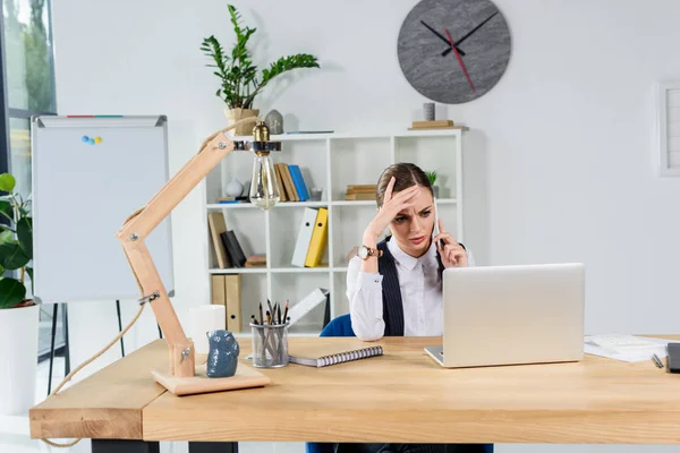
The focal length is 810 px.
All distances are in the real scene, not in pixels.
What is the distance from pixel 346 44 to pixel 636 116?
1.70 meters

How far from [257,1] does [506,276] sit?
10.5ft

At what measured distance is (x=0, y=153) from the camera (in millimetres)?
5184

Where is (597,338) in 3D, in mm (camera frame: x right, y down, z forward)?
(778, 337, 2439)

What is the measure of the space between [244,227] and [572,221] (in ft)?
6.30

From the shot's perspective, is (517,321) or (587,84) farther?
(587,84)

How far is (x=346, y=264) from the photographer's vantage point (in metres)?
4.70

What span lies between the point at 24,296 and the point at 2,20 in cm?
193

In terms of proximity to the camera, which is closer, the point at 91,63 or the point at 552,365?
the point at 552,365

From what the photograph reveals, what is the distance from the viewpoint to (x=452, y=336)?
2059mm

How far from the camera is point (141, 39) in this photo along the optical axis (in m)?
4.89

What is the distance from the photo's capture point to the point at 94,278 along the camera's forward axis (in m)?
4.44

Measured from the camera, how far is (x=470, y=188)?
4.67 meters

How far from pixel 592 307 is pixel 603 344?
240 centimetres

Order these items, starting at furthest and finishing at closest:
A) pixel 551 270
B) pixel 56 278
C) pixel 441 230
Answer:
pixel 56 278 → pixel 441 230 → pixel 551 270

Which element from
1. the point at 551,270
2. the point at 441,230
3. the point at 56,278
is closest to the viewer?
the point at 551,270

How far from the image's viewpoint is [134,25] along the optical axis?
4.89m

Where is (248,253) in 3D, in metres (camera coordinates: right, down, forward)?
(-0.55, 0.16, 4.86)

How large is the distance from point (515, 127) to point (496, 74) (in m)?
0.32

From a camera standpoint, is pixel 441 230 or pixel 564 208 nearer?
pixel 441 230

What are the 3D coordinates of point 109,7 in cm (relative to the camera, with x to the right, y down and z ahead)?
(-140, -133, 491)

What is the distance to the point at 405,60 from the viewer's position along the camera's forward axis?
15.3 ft

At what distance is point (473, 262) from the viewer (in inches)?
112
